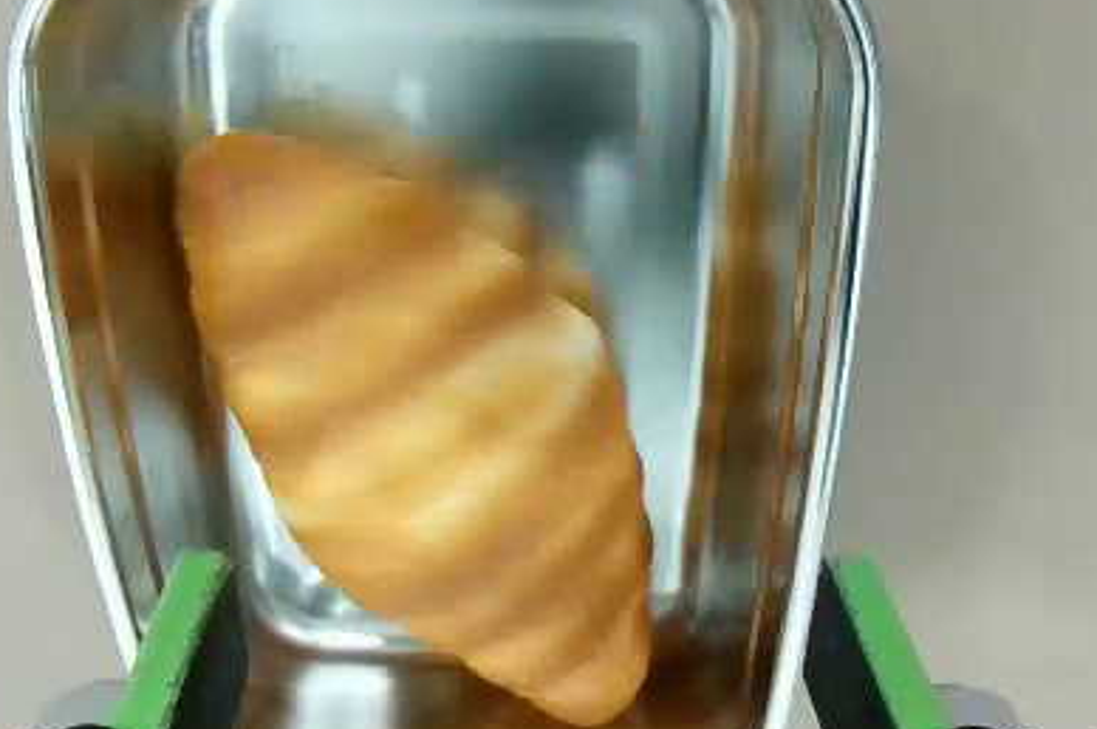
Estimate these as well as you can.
How far away does the golden croissant at (x=419, y=411) sit from the point where this was shot? (in meters) ~0.176 metres
Teleop here, how wide is the golden croissant at (x=419, y=411) so I can set the jaws? (in meters) ~0.069 metres
How far away from the viewer does the shiny steel container at (x=815, y=258) sit? (in meters) ~0.156 metres
